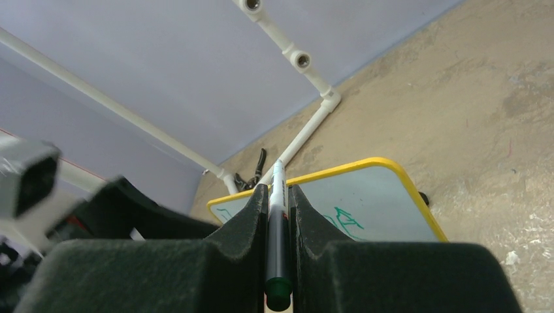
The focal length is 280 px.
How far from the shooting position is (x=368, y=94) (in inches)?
24.58

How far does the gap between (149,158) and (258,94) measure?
0.486 m

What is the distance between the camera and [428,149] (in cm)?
44.6

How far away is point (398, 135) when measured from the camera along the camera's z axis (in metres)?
0.503

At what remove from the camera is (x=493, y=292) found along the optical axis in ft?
0.099

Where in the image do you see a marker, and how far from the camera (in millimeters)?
[277,222], 113 millimeters

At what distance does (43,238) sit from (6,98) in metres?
0.858

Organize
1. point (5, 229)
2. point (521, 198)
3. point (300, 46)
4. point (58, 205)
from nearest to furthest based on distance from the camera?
point (5, 229)
point (58, 205)
point (521, 198)
point (300, 46)

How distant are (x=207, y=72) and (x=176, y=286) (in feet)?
2.704

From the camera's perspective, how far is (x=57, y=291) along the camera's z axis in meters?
0.030

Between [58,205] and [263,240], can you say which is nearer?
[263,240]

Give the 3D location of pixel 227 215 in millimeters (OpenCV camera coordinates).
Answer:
(-72, 72, 370)

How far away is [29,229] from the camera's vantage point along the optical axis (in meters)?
0.197

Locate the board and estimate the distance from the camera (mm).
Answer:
(372, 202), 255 mm

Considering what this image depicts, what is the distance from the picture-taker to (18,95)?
0.802 m

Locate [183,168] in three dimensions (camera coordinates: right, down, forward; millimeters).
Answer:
(-385, 31, 1109)

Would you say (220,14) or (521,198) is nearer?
(521,198)

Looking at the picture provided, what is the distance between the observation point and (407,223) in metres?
0.251

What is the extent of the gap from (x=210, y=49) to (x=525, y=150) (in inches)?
26.96
